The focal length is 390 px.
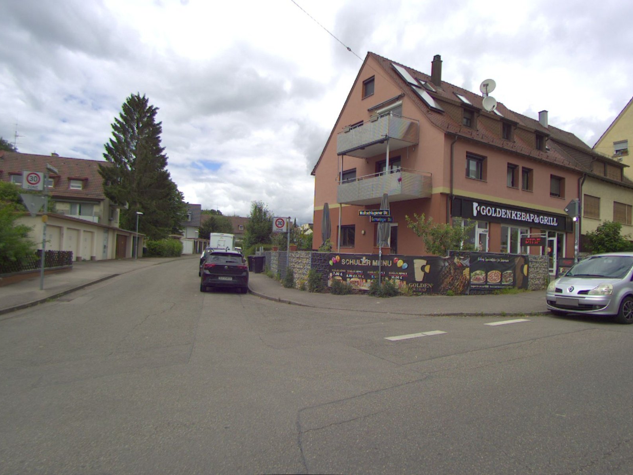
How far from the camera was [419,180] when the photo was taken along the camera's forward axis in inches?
768

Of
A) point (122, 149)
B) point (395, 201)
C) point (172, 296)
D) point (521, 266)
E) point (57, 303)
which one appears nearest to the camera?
point (57, 303)

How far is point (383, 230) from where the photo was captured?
16.2 meters

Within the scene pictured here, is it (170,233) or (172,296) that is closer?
(172,296)

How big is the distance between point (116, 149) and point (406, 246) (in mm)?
37287

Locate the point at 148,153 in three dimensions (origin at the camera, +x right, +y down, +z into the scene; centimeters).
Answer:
(-2036, -981, 4655)

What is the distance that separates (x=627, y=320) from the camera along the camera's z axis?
8.84m

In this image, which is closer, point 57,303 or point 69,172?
point 57,303

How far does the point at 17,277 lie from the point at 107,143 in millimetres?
34805

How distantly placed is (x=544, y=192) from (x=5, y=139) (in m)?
73.9

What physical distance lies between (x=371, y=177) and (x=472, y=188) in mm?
5567

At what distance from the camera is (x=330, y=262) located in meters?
13.8

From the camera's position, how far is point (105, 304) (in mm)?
9982

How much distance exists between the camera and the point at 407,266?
1296cm

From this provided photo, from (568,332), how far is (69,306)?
35.5ft

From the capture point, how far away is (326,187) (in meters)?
26.9

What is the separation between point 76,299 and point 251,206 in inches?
940

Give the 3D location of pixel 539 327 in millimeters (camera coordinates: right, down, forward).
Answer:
(4400, 1715, 7846)

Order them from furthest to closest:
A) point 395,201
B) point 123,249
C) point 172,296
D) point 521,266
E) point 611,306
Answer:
point 123,249 → point 395,201 → point 521,266 → point 172,296 → point 611,306

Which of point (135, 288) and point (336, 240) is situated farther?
point (336, 240)

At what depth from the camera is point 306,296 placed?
12.1 metres

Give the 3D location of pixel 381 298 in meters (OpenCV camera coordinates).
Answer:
(1.96, 1.76, 11.82)

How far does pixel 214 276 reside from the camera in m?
13.9
